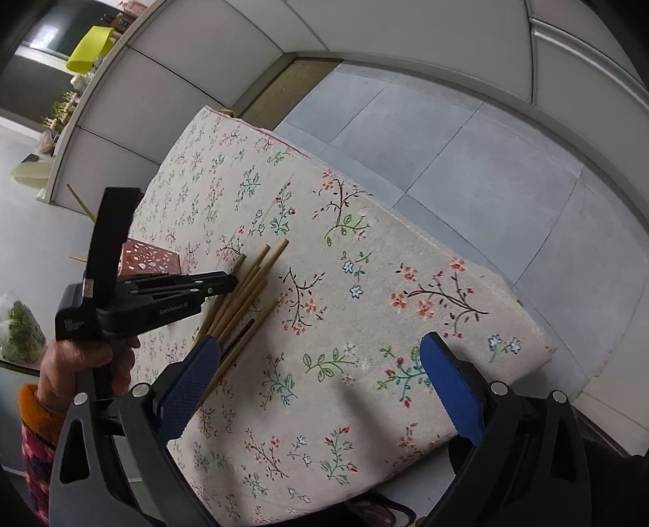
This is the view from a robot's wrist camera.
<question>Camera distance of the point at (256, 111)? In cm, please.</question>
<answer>96.5 cm</answer>
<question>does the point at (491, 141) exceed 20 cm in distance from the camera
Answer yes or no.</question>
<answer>yes</answer>
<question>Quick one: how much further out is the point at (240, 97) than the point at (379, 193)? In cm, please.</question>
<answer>40.6 cm</answer>
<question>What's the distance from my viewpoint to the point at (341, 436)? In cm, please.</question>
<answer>14.5 cm</answer>
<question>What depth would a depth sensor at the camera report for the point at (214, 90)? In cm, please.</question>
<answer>84.9 cm</answer>
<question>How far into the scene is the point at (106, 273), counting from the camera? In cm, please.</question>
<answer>12.2 cm</answer>
